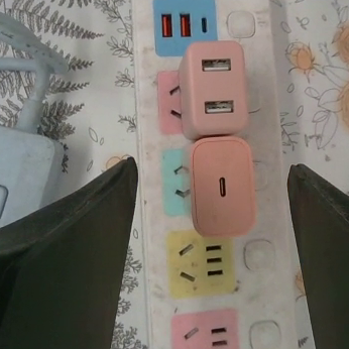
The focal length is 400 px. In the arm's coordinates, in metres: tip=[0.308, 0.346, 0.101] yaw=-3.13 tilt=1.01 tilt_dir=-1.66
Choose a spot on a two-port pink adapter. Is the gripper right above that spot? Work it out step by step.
Two-port pink adapter: at (214, 93)
Going straight down, the gripper lands at: (205, 171)
Offset right in the image ≈ 0.002 m
Offset up in the image ≈ 0.033 m
Image right, in the arm's axes = (cos(yaw), sin(yaw)) = (cos(-3.13), sin(-3.13)) = (-1.000, -0.012)
Image up, in the arm's axes = (-sin(yaw), cos(yaw)) = (0.012, -1.000)
Move = offset right * image right + offset up * image up = 0.002 * (-1.000, -0.012) + 0.033 * (0.012, -1.000) = (-0.002, -0.033) m
Target = tip + move = (0.308, 0.346) + (-0.002, -0.033) = (0.306, 0.313) m
Distance to move = sqrt((-0.002)^2 + (-0.033)^2) = 0.033 m
Lined up (within 0.02 m)? 0.033 >= 0.02, so no
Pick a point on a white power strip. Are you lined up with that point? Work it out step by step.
White power strip: at (262, 82)
Going straight down, the gripper lands at: (205, 171)
Offset right in the image ≈ 0.037 m
Offset up in the image ≈ 0.050 m
Image right, in the arm's axes = (cos(yaw), sin(yaw)) = (cos(-3.13), sin(-3.13)) = (-1.000, -0.012)
Image up, in the arm's axes = (-sin(yaw), cos(yaw)) = (0.012, -1.000)
Move = offset right * image right + offset up * image up = 0.037 * (-1.000, -0.012) + 0.050 * (0.012, -1.000) = (-0.036, -0.050) m
Target = tip + move = (0.308, 0.346) + (-0.036, -0.050) = (0.272, 0.296) m
Distance to move = sqrt((-0.036)^2 + (-0.050)^2) = 0.062 m
Lined up (within 0.02 m)? 0.062 >= 0.02, so no
